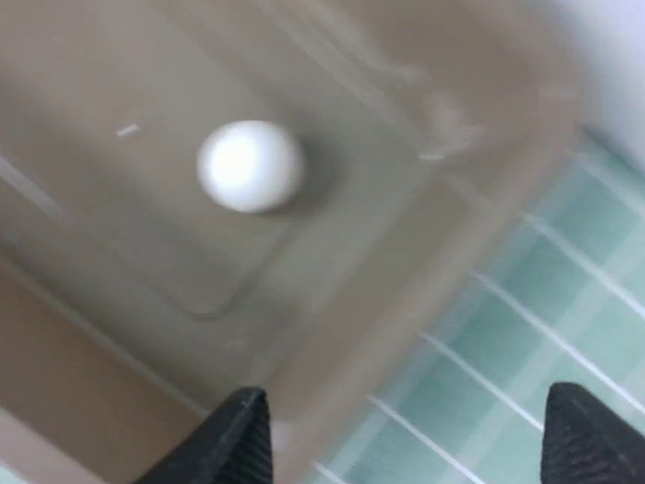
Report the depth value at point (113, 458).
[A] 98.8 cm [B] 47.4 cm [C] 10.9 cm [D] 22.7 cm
D
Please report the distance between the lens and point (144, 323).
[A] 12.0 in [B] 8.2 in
A
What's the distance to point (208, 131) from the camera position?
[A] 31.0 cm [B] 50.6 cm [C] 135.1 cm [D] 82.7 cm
A
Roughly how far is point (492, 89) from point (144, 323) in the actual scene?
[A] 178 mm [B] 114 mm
A
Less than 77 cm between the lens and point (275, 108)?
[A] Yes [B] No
A
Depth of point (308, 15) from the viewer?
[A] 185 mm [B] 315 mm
B
